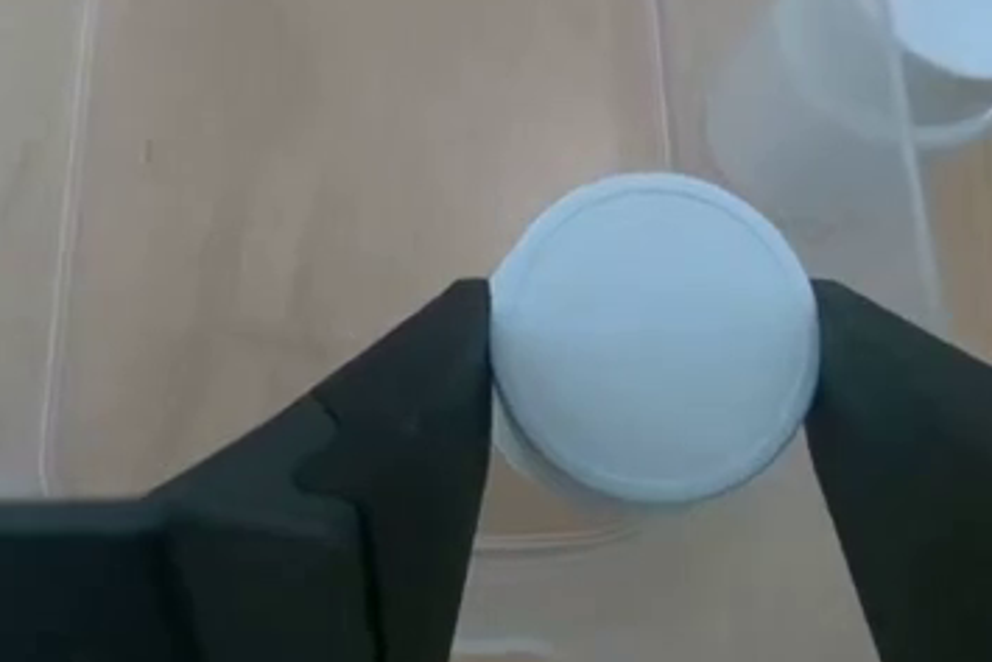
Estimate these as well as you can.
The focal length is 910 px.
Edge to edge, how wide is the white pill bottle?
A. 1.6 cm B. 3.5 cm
B. 3.5 cm
